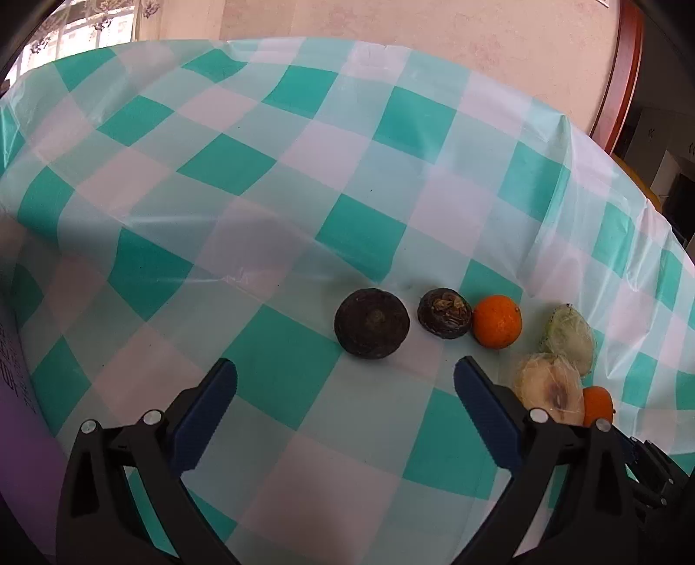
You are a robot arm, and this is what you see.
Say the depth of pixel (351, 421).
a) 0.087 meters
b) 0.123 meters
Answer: b) 0.123 meters
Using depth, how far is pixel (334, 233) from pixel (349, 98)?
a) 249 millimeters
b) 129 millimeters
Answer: b) 129 millimeters
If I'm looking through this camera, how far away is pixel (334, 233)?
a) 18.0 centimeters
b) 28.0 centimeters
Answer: a) 18.0 centimeters
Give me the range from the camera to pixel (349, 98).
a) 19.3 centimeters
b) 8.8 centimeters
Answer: a) 19.3 centimeters
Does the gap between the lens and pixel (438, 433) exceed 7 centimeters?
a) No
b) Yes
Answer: b) Yes
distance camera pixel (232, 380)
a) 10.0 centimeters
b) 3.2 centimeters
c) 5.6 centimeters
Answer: a) 10.0 centimeters
